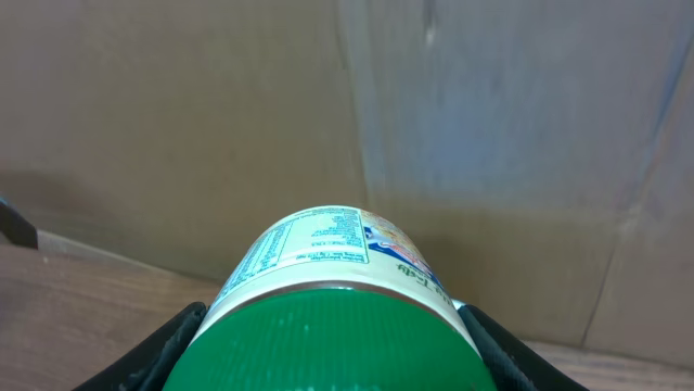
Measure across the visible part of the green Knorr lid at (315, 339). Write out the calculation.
True size ≈ 5.2 cm
Edges: (196, 339), (463, 339)
Size in pixels = 463 − 196 = 267 px
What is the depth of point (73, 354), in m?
0.321
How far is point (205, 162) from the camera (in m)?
0.270
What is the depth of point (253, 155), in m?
0.248
